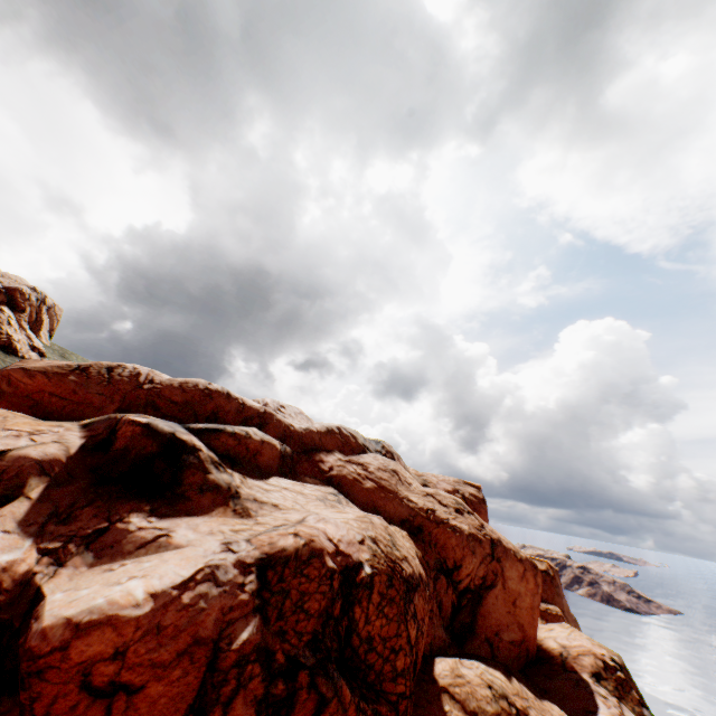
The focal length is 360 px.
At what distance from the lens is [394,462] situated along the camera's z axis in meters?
34.8

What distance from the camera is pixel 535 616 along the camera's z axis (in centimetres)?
3125

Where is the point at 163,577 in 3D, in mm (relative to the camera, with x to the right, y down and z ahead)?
(-7150, 8098, 13188)

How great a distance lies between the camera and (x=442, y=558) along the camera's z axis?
88.9ft

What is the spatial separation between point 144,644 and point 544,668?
108 ft

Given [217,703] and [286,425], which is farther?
[286,425]

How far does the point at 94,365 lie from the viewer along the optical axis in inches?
1105

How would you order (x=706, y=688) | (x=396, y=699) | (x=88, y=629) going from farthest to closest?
(x=706, y=688), (x=396, y=699), (x=88, y=629)

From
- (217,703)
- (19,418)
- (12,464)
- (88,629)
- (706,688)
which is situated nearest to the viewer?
(88,629)

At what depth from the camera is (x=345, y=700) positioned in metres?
13.2

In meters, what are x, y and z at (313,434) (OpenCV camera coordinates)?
(-4.02, 6.96, 32.53)

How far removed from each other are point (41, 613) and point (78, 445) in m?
10.5

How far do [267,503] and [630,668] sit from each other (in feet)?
300

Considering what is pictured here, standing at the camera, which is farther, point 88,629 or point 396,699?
point 396,699

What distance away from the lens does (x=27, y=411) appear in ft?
82.4

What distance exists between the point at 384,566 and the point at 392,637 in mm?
2741

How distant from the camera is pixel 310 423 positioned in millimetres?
43312

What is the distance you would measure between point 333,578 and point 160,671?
6.60m

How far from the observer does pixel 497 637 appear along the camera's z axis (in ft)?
94.6

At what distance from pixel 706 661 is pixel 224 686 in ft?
391

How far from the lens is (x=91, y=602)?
38.4 ft

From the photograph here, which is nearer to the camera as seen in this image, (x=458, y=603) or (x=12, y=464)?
(x=12, y=464)

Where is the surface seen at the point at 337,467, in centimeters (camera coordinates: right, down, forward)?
(-175, 920, 3020)
